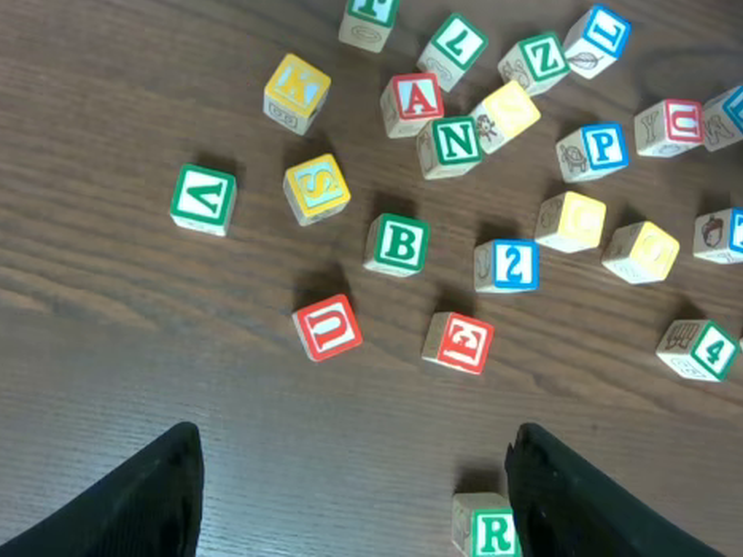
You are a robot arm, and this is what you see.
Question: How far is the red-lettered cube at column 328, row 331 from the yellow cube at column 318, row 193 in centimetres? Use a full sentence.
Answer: Taking depth into account, the red-lettered cube at column 328, row 331 and the yellow cube at column 318, row 193 are 7.9 cm apart.

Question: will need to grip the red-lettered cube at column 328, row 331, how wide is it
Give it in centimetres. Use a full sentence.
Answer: Edge to edge, the red-lettered cube at column 328, row 331 spans 3.1 cm.

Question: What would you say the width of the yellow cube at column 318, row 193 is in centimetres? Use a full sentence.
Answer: The span of the yellow cube at column 318, row 193 from edge to edge is 3.4 cm.

